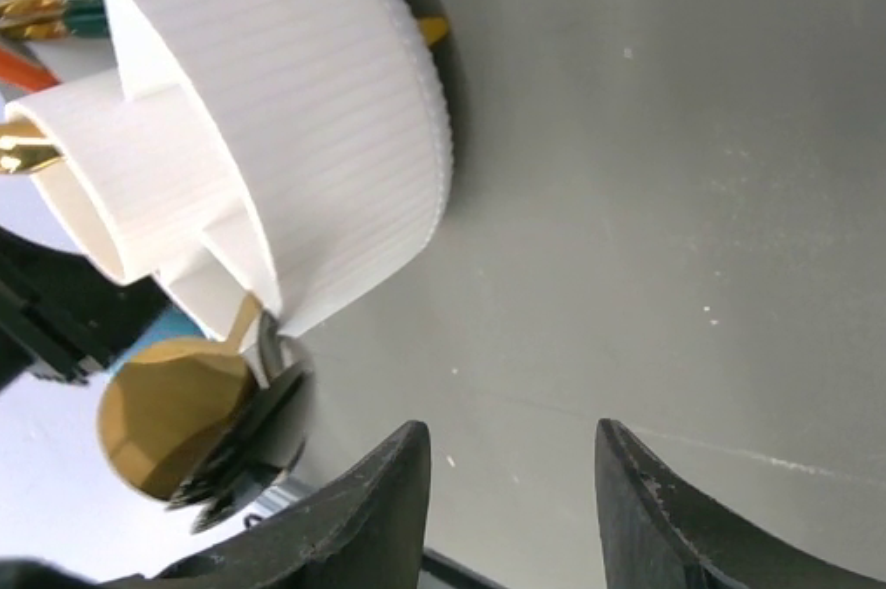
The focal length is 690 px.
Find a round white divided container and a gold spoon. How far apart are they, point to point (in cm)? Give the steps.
Round white divided container: at (255, 135), depth ≈ 18.2 cm
Gold spoon: at (170, 403), depth ≈ 17.5 cm
Offset in the image plane ≈ 7.4 cm
Depth offset = 18.2 - 17.5 = 0.7 cm
Straight-line distance = sqrt(offset in the image plane^2 + depth offset^2) = sqrt(7.4^2 + 0.7^2) = 7.4 cm
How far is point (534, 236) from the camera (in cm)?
26.2
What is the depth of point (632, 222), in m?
0.226
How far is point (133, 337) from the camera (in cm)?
39.0
